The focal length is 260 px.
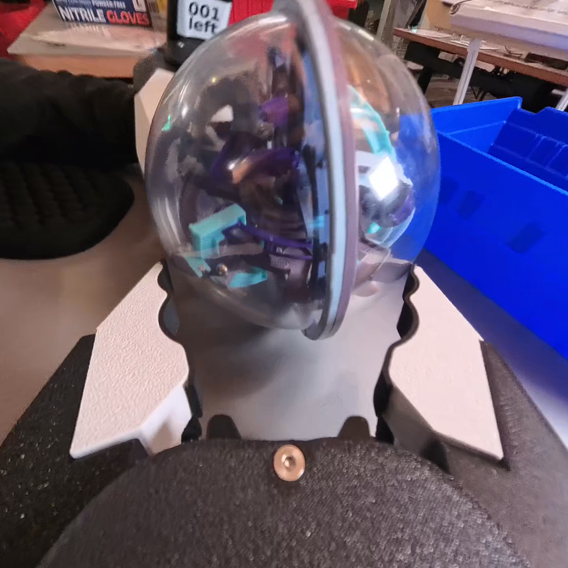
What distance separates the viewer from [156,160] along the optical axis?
0.107 m

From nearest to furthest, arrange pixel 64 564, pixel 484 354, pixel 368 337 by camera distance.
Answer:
pixel 64 564 → pixel 484 354 → pixel 368 337

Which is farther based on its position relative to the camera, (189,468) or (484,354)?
(484,354)

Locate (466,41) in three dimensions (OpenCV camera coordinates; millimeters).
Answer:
(1106, -1479, 1532)

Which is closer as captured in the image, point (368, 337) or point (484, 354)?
point (484, 354)

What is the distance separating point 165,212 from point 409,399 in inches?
4.33

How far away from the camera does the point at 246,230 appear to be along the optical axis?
0.097 metres

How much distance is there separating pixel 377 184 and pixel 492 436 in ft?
0.254

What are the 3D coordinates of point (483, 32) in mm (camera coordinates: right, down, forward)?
(261, -329, 329)

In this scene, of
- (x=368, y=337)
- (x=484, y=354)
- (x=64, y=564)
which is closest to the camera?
(x=64, y=564)

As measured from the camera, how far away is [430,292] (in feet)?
0.332

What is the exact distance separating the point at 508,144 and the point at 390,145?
364mm

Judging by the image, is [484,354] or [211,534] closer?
[211,534]

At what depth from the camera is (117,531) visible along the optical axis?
4.3cm

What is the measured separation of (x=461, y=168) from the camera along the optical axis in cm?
20.4

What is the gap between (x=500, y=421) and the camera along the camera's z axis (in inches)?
2.35

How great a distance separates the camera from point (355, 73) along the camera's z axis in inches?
3.45

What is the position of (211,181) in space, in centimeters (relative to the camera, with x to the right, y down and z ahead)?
(-2.8, -3.9, 10.0)

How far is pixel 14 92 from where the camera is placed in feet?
0.800

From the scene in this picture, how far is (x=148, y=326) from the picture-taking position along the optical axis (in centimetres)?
8.7

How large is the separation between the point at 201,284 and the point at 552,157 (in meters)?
0.419

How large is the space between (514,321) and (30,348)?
1.193ft

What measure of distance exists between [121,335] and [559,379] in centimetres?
27.9
